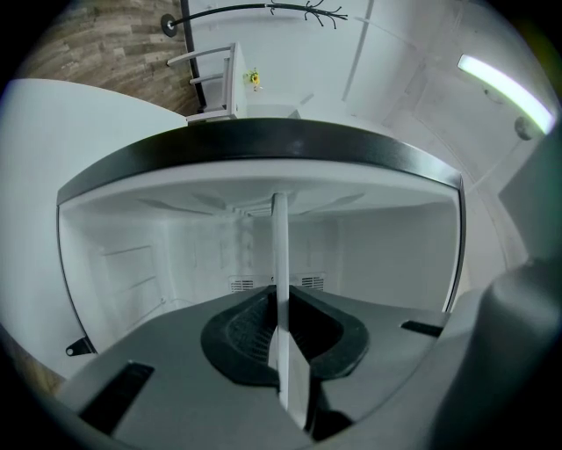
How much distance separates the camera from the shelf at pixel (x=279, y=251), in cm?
8.9 cm
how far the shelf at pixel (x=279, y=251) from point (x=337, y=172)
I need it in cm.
6.0 cm
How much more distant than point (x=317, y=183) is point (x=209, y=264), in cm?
18.5 cm
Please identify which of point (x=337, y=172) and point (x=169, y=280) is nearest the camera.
point (x=337, y=172)
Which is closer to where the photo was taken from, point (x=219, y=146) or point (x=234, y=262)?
point (x=219, y=146)
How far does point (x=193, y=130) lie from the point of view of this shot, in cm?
4.6 cm
